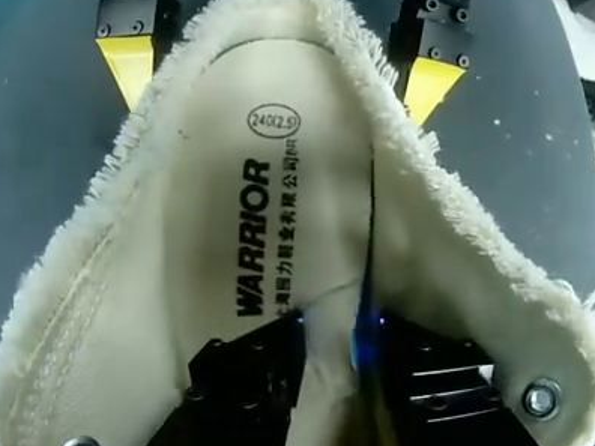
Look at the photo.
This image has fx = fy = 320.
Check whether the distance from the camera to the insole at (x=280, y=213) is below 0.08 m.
no
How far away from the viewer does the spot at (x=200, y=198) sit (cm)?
approximately 9.7 cm
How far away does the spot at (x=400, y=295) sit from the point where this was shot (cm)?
approximately 9.9 cm
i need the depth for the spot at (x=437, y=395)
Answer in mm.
approximately 63 mm
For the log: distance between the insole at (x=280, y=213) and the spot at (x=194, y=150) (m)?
approximately 0.034 m
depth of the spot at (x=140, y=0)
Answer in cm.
approximately 6.7 cm
